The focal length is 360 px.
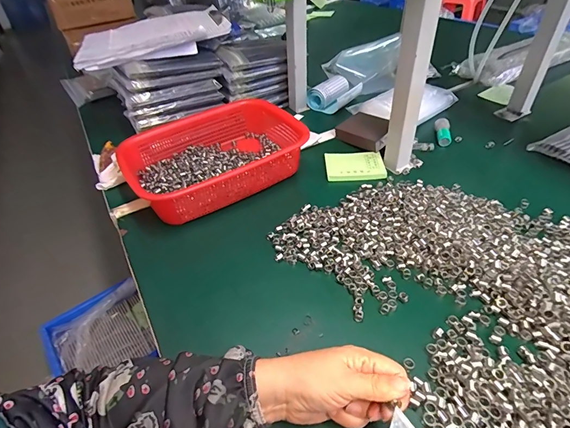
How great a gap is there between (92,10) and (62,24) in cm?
13.3

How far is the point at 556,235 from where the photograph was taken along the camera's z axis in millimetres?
481

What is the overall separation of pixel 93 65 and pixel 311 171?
0.448m

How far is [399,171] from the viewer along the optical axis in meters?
0.609

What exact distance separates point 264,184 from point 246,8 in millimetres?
1623

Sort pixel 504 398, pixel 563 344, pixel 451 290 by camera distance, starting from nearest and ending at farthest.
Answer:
pixel 504 398, pixel 563 344, pixel 451 290

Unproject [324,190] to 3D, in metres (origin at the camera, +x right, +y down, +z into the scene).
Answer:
(0.064, -0.039, 0.580)

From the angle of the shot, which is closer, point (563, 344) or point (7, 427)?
point (7, 427)

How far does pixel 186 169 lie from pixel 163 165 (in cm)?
7.9

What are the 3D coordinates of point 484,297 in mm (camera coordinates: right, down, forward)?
(223, 93, 412)

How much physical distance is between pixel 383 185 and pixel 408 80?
0.157 metres

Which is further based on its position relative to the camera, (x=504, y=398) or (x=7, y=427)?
(x=504, y=398)

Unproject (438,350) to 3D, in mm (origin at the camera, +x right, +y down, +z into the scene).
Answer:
(153, 136, 367)

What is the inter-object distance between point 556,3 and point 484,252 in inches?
19.47

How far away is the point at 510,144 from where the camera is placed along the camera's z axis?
67.1 centimetres

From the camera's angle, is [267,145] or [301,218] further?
[267,145]

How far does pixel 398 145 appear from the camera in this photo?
1.909 feet

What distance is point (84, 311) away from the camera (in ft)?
3.585

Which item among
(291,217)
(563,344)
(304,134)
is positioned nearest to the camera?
(563,344)

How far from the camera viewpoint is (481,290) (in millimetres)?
420

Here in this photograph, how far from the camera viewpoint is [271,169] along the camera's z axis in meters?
0.560

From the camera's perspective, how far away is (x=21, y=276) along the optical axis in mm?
1780

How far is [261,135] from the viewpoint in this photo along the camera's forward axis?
0.694m
